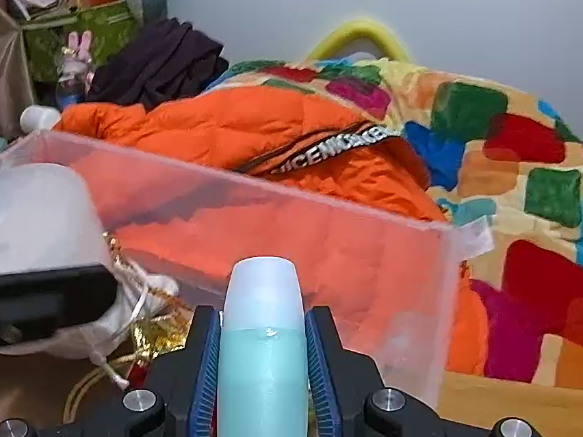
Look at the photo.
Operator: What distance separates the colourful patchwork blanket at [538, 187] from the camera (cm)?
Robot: roughly 53.6cm
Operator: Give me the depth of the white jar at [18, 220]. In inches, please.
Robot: roughly 4.8in
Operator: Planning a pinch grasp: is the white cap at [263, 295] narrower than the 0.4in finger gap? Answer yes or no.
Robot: no
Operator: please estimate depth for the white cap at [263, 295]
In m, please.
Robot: roughly 0.121m
